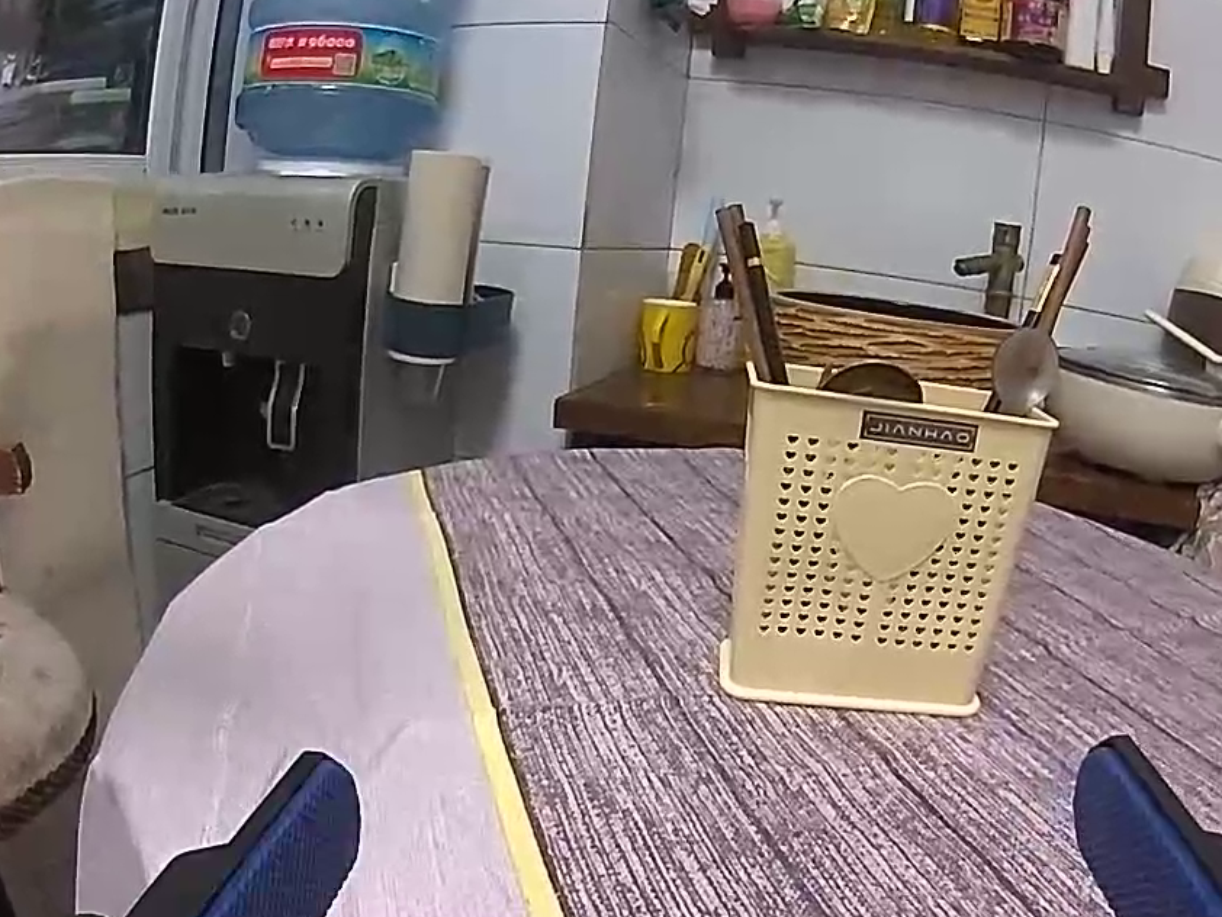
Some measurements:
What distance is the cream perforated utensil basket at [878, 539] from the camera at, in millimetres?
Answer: 397 mm
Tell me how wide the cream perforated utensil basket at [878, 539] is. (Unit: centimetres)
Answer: 13.0 cm
